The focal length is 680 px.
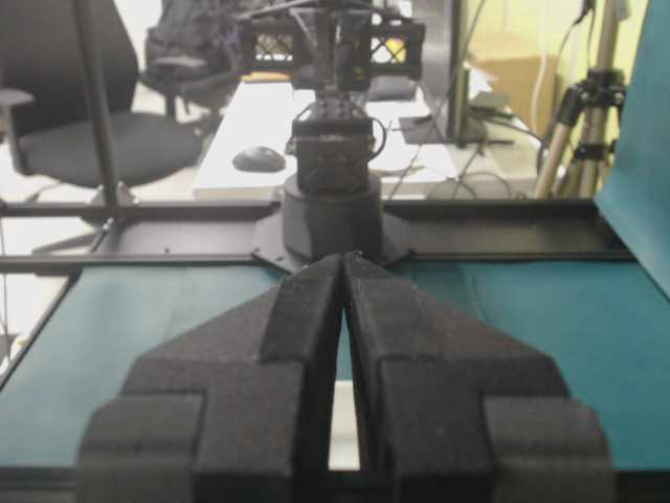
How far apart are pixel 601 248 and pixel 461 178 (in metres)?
0.360

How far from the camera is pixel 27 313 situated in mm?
726

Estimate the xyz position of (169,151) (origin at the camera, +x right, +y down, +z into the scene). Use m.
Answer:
(-0.451, -0.306, 1.898)

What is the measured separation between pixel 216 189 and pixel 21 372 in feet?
1.952

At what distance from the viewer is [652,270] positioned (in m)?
0.767

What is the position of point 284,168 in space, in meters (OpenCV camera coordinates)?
(-0.084, -0.168, 1.230)

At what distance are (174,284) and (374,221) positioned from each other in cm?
23.6

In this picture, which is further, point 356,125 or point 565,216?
point 565,216

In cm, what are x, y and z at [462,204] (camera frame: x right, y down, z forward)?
(18.0, -7.7, 93.1)

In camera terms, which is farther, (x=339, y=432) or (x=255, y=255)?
(x=255, y=255)

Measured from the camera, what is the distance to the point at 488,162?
4.049 feet

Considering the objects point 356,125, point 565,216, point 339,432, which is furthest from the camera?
point 565,216

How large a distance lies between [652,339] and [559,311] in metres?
0.092

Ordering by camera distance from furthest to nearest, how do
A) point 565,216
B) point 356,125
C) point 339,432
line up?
point 565,216 > point 356,125 > point 339,432

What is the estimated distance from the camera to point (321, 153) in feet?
2.342

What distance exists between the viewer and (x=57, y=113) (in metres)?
2.107

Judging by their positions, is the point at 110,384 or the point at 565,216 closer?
the point at 110,384

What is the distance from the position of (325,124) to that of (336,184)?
7.2 centimetres

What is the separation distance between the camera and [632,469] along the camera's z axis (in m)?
0.522

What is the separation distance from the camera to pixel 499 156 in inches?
49.62

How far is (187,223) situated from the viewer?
2.983 feet

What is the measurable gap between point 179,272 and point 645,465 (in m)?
0.516

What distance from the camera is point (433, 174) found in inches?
46.33
